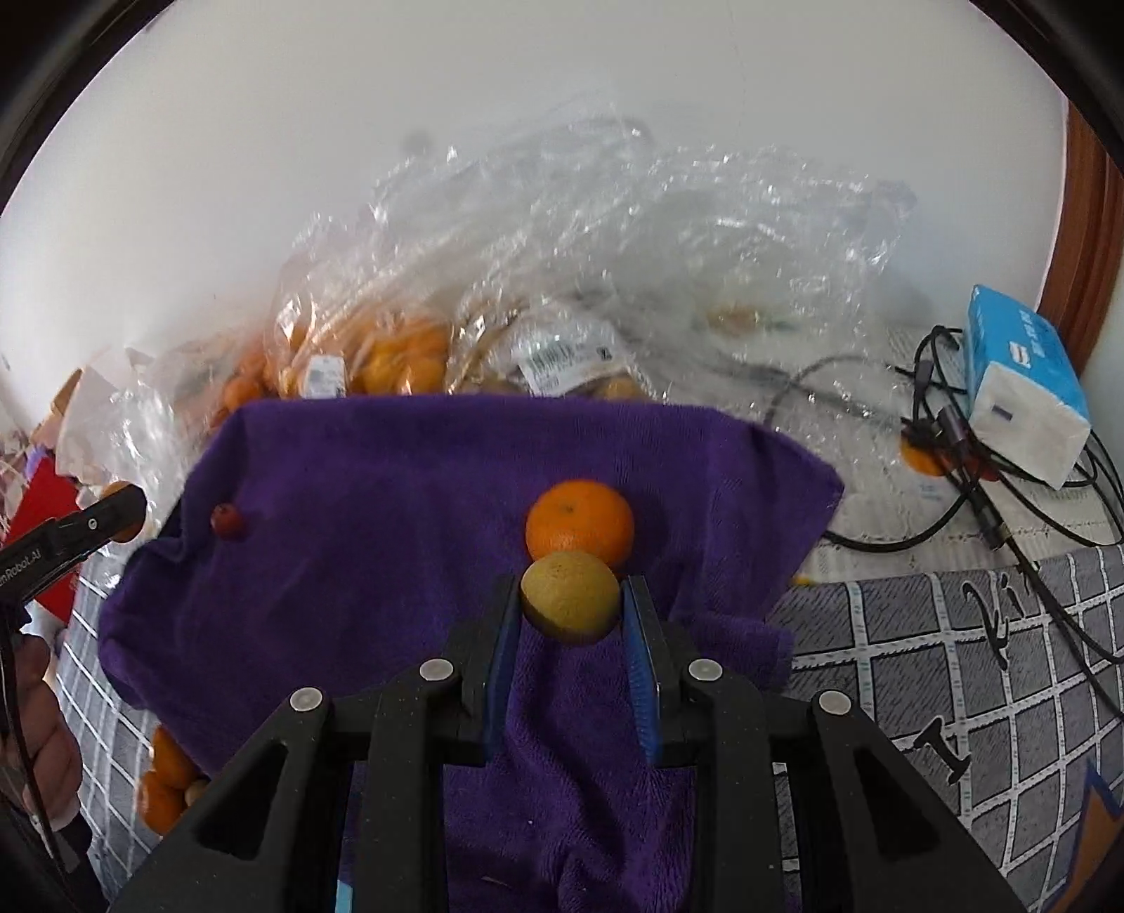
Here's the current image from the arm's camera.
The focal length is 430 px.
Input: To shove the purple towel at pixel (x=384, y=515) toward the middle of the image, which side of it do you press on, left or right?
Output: Left.
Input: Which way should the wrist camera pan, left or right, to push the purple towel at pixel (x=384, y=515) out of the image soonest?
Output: Right.
